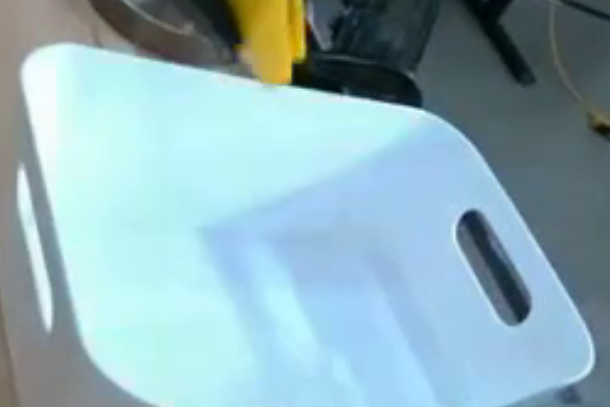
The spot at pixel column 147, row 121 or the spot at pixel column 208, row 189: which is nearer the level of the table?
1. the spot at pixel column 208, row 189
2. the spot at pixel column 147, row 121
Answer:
1.
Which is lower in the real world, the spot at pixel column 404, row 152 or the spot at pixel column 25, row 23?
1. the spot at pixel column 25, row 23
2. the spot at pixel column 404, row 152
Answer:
1.
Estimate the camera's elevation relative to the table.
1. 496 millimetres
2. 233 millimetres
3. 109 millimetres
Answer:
2.
